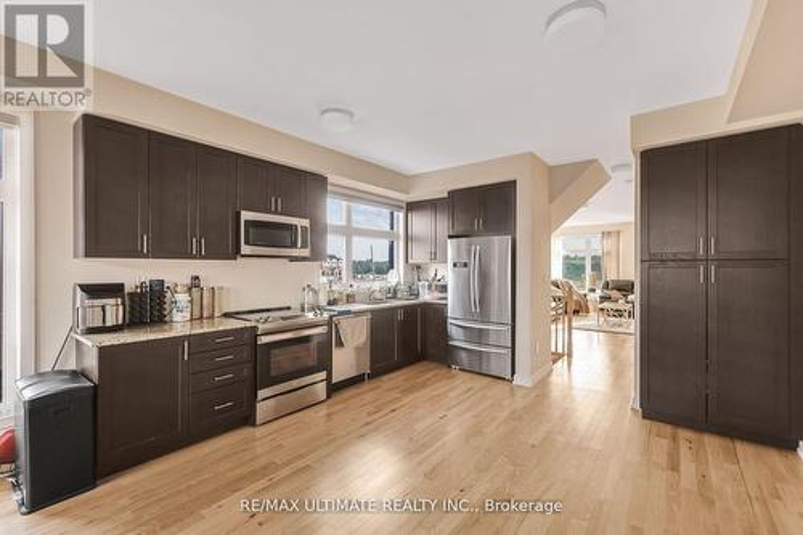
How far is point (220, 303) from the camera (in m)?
3.338
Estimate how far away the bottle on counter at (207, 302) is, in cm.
324.0
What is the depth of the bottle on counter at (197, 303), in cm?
316.6
